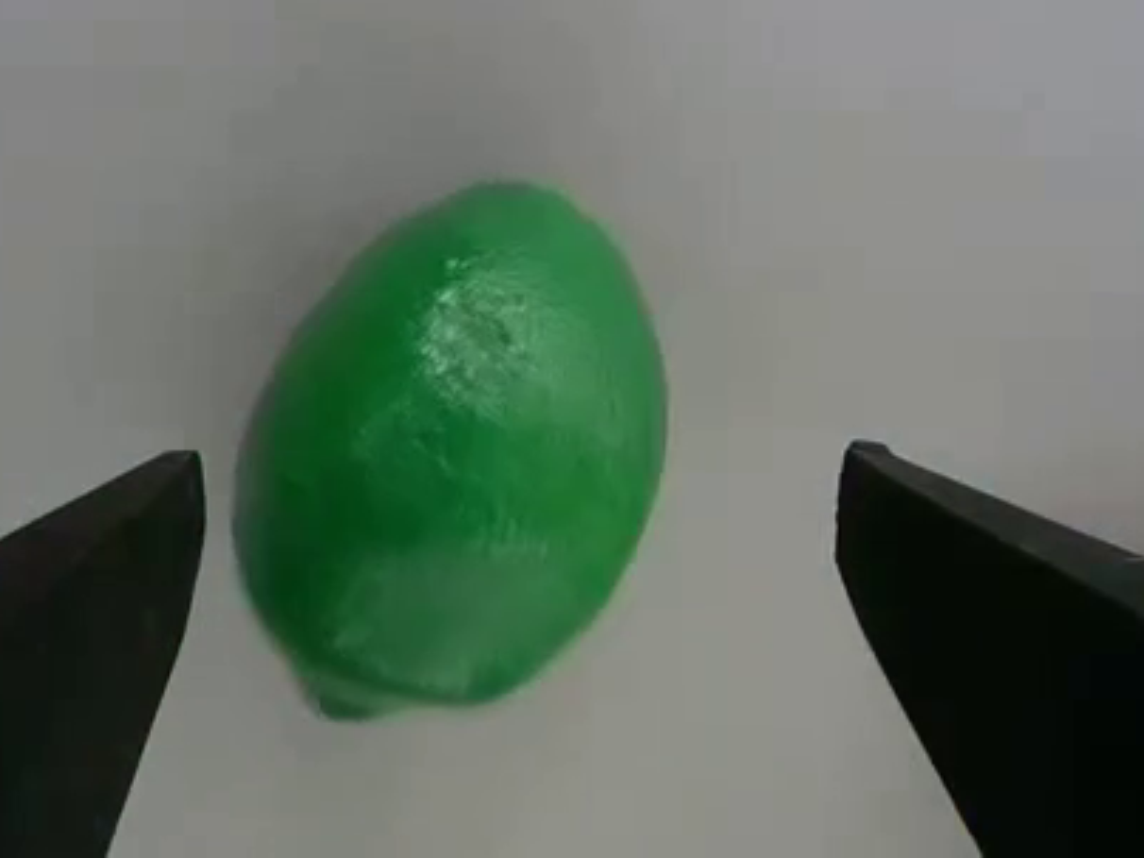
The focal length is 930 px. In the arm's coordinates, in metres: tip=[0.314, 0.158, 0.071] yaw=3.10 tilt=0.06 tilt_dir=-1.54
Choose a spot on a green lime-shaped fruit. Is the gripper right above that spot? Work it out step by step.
Green lime-shaped fruit: pixel (457, 440)
Going straight down, the gripper lands at: (522, 409)
Error right in the image ≈ -0.010 m
Error up in the image ≈ -0.003 m
Image right, in the arm's axes = (cos(yaw), sin(yaw)) = (cos(3.10), sin(3.10)) = (-0.999, 0.042)
Image up, in the arm's axes = (-sin(yaw), cos(yaw)) = (-0.042, -0.999)
Move = error right × image right + error up × image up = -0.010 × (-0.999, 0.042) + (-0.003) × (-0.042, -0.999) = (0.010, 0.003) m
Goal = tip + move = (0.314, 0.158) + (0.010, 0.003) = (0.324, 0.161) m
Distance to move = √(0.010² + 0.003²) = 0.010 m
Lined up (within 0.02 m)? 0.010 < 0.02, so yes
